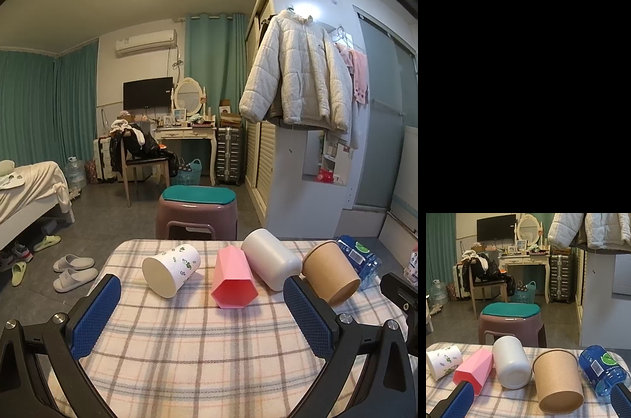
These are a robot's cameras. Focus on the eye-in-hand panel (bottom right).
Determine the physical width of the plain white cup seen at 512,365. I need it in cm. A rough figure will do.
7 cm
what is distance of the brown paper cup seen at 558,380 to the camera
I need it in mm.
237 mm
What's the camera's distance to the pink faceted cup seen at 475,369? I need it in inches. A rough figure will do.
11 in
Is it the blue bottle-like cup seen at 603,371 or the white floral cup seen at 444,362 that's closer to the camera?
the blue bottle-like cup
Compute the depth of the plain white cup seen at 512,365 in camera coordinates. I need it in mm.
285 mm
